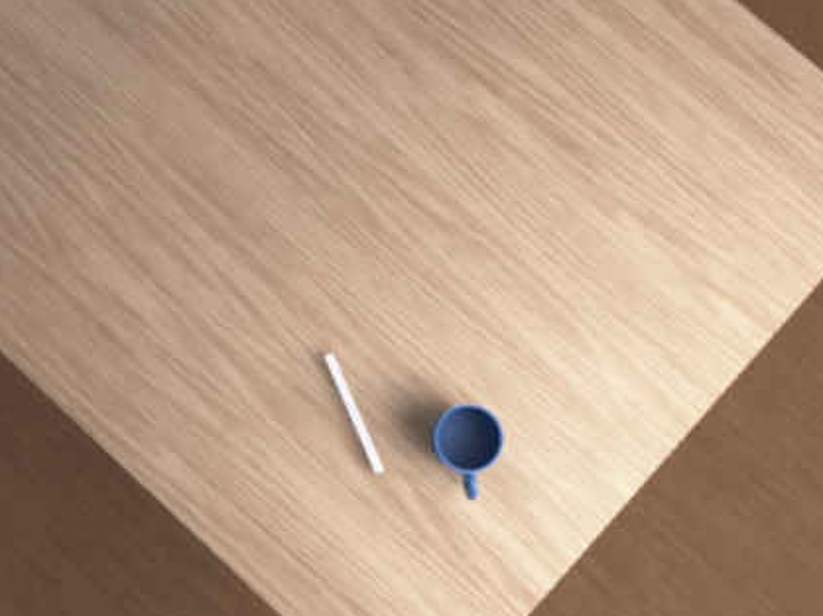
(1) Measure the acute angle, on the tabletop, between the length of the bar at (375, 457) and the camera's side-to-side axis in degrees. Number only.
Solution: 66
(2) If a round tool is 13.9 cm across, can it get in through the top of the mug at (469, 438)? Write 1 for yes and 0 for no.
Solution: 0
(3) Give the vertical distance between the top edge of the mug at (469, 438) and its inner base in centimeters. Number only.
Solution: 7.6
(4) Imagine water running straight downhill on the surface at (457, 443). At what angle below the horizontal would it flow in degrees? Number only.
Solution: 0
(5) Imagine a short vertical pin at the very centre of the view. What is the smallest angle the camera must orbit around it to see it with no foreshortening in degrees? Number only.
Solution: 80
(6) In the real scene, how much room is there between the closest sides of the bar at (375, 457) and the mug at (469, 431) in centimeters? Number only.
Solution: 5.9
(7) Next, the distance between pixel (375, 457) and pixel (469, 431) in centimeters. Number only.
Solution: 11.0
